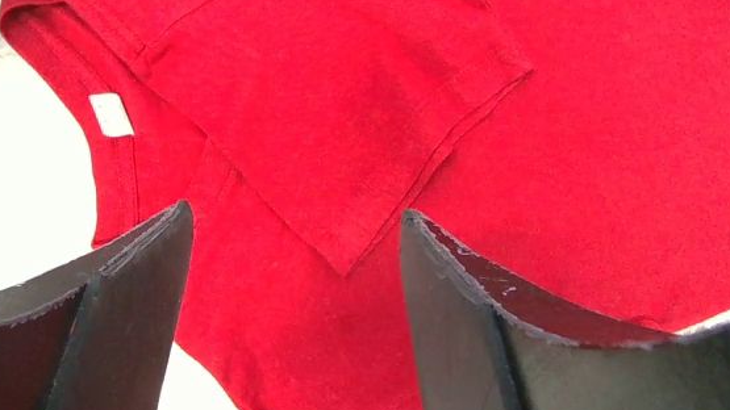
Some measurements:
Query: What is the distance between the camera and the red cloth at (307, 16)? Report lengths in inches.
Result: 12.4 in or so.
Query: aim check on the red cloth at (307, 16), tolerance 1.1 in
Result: no
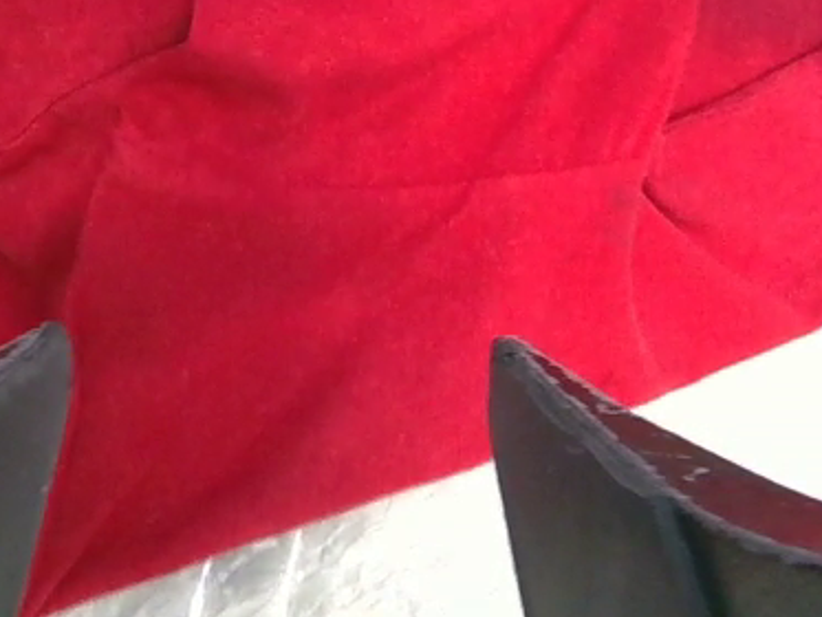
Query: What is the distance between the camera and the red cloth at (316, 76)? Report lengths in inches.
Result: 9.9 in or so.
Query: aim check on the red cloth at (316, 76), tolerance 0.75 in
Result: no
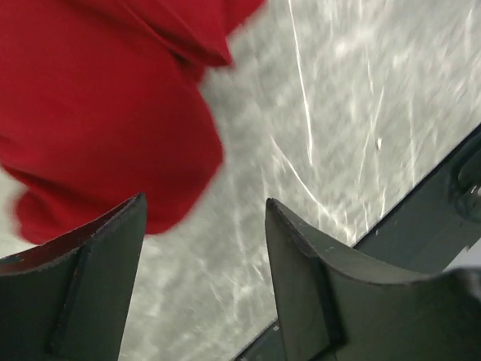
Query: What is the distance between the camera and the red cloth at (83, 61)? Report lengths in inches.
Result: 6.4 in or so.
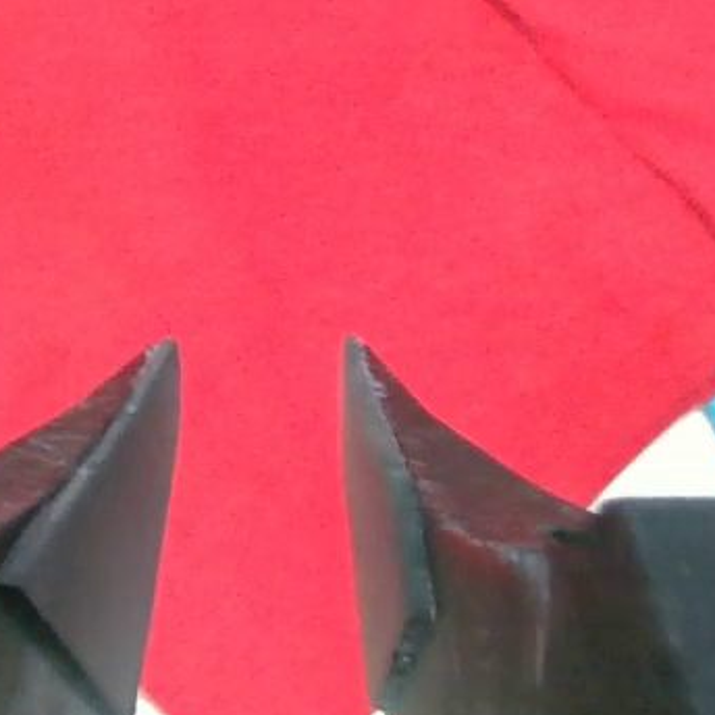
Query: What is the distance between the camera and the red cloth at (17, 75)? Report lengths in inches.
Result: 12.0 in or so.
